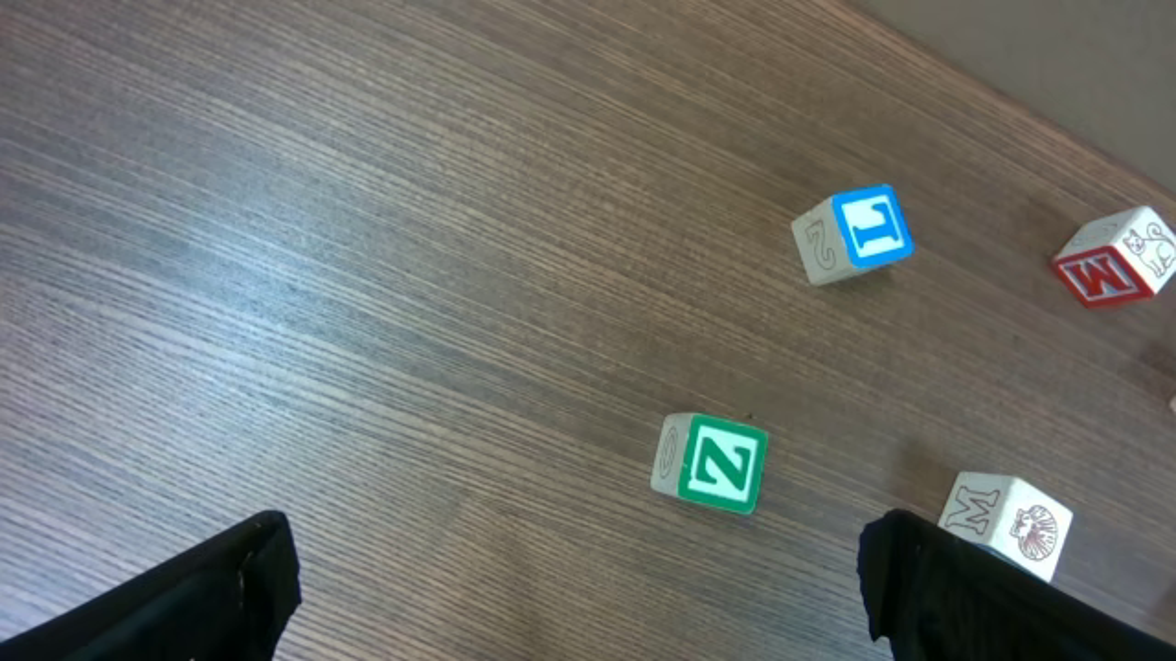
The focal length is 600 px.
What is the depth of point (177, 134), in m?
0.225
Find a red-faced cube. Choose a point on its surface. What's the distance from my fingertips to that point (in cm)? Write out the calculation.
Where the fingertips would meet: at (584, 543), depth ≈ 9.5 cm
Red-faced cube: at (1116, 259), depth ≈ 26.4 cm
Ahead = object depth - fingertip depth = 26.4 - 9.5 = 16.9 cm
Right of the fingertips ≈ 23.6 cm
Down from the fingertips ≈ -6.6 cm
Distance = sqrt(ahead^2 + right^2 + down^2) = sqrt(16.9^2 + 23.6^2 + (-6.6)^2) = 29.8 cm
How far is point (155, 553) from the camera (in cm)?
19.9
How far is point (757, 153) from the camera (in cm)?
27.1
